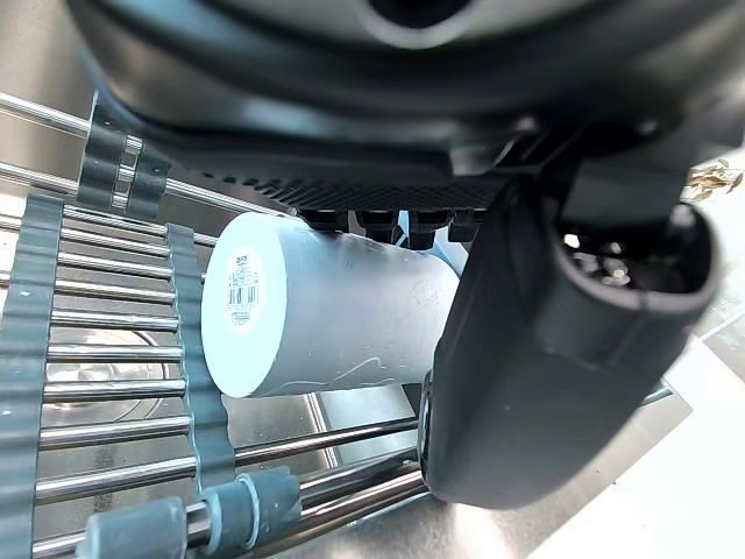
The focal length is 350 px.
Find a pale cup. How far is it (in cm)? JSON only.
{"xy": [313, 309], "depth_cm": 10.2}
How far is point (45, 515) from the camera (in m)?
0.095
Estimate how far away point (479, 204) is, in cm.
7.1
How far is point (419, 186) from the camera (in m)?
0.061
